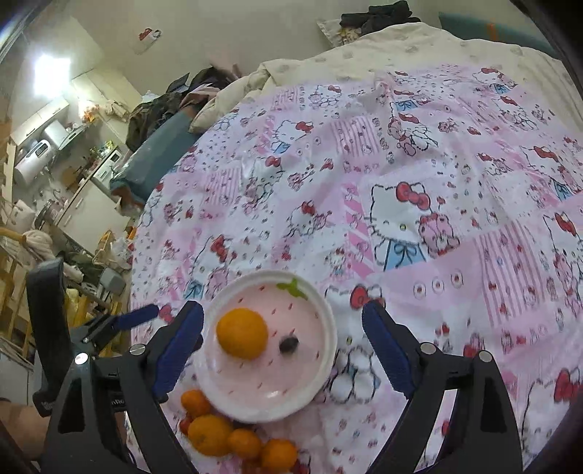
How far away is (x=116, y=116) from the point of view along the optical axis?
78.90 inches

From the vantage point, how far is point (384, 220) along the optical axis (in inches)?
10.76

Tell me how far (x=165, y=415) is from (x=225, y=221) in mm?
375

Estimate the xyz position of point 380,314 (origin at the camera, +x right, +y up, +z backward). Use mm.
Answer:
(46, -34, -95)

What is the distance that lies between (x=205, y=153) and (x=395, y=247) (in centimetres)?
51.5

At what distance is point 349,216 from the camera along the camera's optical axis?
0.307 meters

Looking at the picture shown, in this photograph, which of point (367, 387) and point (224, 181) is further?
point (224, 181)

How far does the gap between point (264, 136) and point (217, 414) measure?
1.782 ft

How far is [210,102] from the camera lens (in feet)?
2.353

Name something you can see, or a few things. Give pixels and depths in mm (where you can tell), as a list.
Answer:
- white-rimmed pink plate [262, 383]: 234 mm
- small dark fruit [289, 345]: 252 mm
- cream quilt [401, 47]

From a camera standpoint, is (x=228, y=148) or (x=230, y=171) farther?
(x=228, y=148)

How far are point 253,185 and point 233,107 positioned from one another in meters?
0.420

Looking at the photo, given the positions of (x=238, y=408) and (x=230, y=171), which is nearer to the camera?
(x=238, y=408)

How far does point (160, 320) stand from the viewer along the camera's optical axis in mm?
334

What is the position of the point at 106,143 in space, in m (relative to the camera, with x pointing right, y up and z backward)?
(-2.313, 1.306, -2.053)

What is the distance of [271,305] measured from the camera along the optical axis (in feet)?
0.966

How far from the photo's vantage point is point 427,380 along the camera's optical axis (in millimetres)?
52

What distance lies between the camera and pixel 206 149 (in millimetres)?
549
